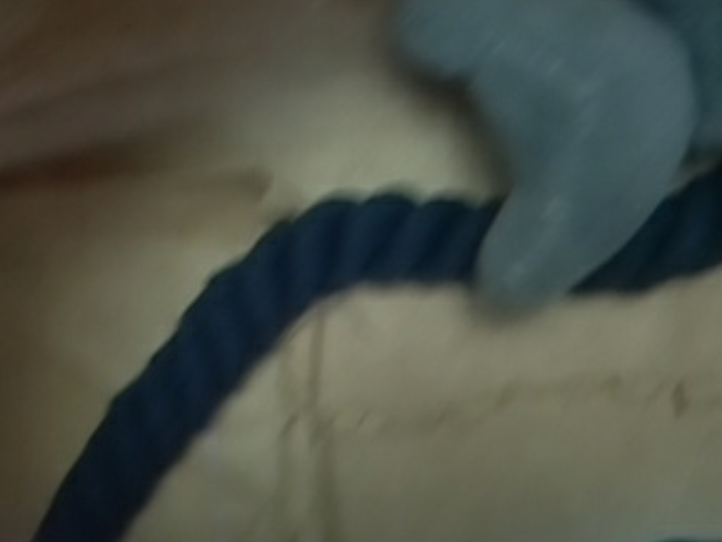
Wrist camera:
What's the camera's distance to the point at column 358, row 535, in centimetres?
About 17.0 centimetres

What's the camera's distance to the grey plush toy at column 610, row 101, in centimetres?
About 13.2 centimetres

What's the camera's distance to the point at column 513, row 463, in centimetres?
About 17.2 centimetres

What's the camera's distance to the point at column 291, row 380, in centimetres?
About 17.0 centimetres

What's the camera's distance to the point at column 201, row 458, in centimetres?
About 16.9 centimetres

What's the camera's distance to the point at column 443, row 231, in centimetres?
About 16.0 centimetres

